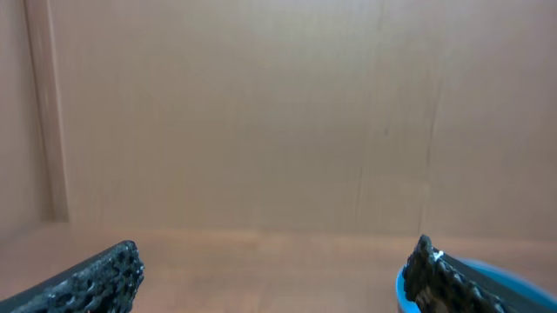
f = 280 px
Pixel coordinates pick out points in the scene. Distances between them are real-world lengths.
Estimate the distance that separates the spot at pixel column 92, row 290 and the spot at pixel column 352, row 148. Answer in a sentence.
The distance separating the spot at pixel column 92, row 290 and the spot at pixel column 352, row 148 is roughly 58.0 centimetres.
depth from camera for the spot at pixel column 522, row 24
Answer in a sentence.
From where the picture was taken, the spot at pixel column 522, row 24 is about 55.7 centimetres away.
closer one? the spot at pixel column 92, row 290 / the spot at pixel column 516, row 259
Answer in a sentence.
For the spot at pixel column 92, row 290 versus the spot at pixel column 516, row 259, closer to the camera is the spot at pixel column 92, row 290.
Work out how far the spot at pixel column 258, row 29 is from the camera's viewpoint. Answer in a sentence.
The distance between the camera and the spot at pixel column 258, row 29 comes out to 56.5 centimetres.
